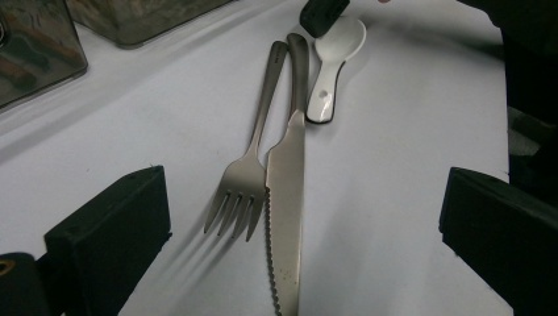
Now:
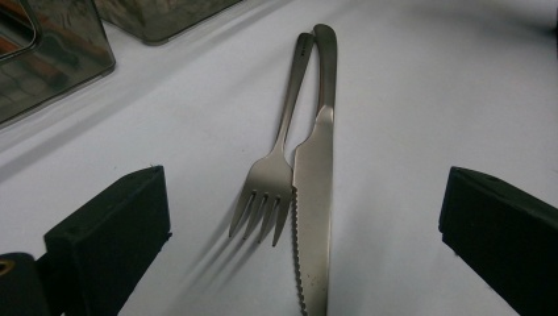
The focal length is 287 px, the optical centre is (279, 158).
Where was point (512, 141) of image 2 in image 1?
[466, 145]
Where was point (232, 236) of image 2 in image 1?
[207, 234]
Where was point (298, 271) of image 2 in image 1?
[271, 267]
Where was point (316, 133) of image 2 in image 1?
[288, 136]
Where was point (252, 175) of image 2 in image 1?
[226, 176]
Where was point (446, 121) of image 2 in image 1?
[408, 126]
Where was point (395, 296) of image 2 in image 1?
[361, 287]
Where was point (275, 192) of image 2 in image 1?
[249, 192]
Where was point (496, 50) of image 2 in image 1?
[453, 62]
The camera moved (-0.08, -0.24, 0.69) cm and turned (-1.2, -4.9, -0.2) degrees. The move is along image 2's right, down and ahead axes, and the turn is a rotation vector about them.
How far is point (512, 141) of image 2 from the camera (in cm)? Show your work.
In image 1: (466, 145)
Lens distortion: small
Corrected for the turn = (466, 145) rotated by (1.2, 4.9, 0.2) degrees = (503, 139)
Shift in x = 503 - 512 = -9 px, too small to triangulate
Depth by eye: about 18.8 cm
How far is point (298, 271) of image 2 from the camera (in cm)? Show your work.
In image 1: (271, 267)
Lens distortion: small
Corrected for the turn = (271, 267) rotated by (1.2, 4.9, 0.2) degrees = (295, 260)
Shift in y = 260 - 271 = -11 px
Pixels from centre = 260 - 158 = 102 px
Depth = (focal length * move down - pixels from centre * move ahead) / shift = (287 * (-0.24) - 102 * 0.69) / (-11) = (-68.88 - 70.38) / (-11) = -139.26 / (-11) = 12.7 cm
